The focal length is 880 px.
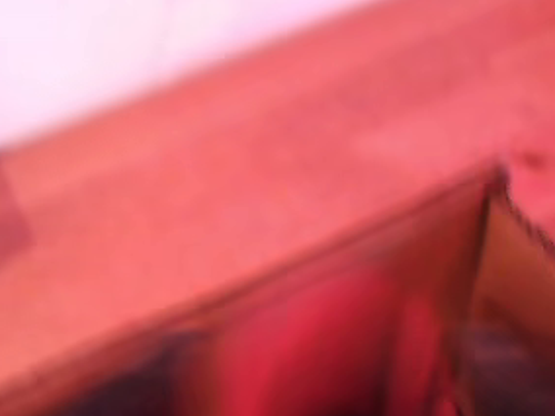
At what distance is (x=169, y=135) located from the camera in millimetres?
468

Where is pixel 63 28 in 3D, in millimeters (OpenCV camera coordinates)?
(-105, -89, 432)

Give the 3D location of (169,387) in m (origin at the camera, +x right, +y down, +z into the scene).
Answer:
(-0.015, 0.024, 0.122)

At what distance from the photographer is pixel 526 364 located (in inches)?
4.46

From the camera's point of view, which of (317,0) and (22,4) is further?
(317,0)

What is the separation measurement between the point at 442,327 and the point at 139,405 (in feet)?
0.493

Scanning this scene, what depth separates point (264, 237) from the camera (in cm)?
42.2

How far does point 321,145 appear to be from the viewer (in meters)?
0.457

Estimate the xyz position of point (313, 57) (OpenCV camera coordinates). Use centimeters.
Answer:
(2.1, -8.6, 49.9)

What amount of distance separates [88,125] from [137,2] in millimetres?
75

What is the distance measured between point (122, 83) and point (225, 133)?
0.211ft

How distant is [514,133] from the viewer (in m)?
0.453

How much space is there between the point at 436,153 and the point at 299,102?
8.1 cm

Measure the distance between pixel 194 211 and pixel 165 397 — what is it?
31.9cm

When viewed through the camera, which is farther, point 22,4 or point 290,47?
point 290,47

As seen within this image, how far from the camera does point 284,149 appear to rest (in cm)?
45.7

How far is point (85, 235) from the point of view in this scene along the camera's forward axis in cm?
43.0

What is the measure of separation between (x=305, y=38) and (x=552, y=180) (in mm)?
166

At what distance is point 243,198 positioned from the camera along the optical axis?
438mm

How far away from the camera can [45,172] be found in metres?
0.457
